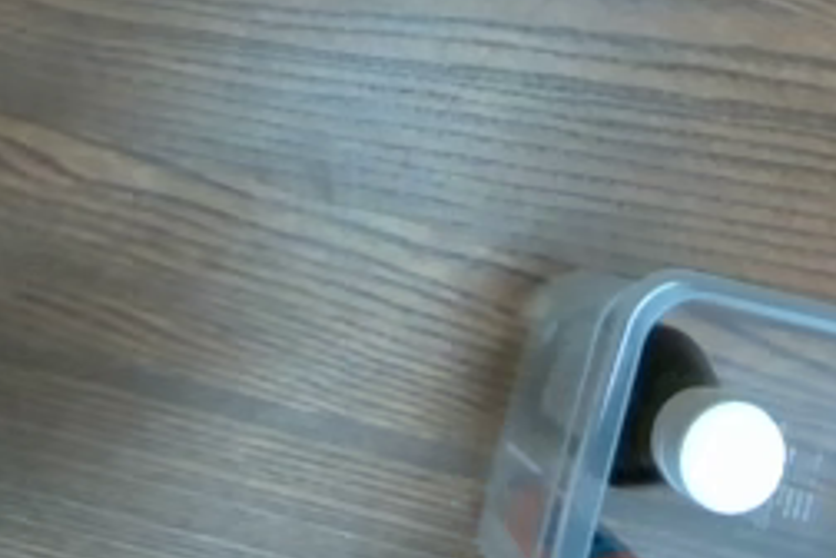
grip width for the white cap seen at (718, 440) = 3.5 centimetres
